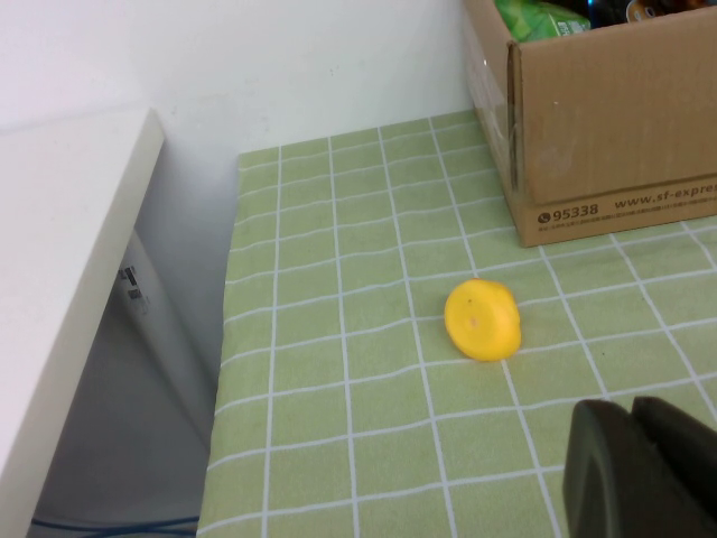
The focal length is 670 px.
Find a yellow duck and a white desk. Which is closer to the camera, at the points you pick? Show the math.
Yellow duck: pixel (482, 319), depth ≈ 40.9 cm
White desk: pixel (67, 281), depth ≈ 47.2 cm
Comparison: 40.9 < 47.2
Closer: yellow duck
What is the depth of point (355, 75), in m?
0.655
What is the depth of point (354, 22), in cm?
62.3
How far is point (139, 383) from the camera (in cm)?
81.3
